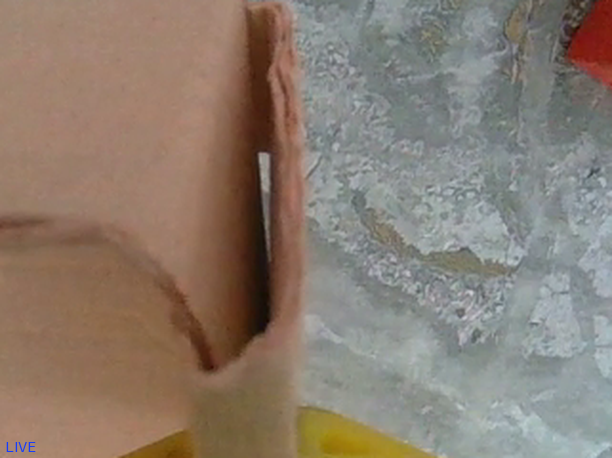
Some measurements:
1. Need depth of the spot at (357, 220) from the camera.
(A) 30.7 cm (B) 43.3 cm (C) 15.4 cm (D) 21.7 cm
C
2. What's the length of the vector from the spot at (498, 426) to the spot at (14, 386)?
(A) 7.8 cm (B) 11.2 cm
B
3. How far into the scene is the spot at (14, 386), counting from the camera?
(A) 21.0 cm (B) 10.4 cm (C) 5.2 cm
B
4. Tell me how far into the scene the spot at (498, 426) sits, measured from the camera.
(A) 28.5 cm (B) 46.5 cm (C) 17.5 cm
C
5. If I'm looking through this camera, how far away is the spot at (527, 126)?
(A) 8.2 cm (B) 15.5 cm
B
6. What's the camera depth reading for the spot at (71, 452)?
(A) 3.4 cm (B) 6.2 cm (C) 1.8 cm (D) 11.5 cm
D
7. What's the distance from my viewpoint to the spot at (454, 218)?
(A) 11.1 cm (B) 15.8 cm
B
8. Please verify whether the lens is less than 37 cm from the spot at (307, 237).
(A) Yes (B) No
A
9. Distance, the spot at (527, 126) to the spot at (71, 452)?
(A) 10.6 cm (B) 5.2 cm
A
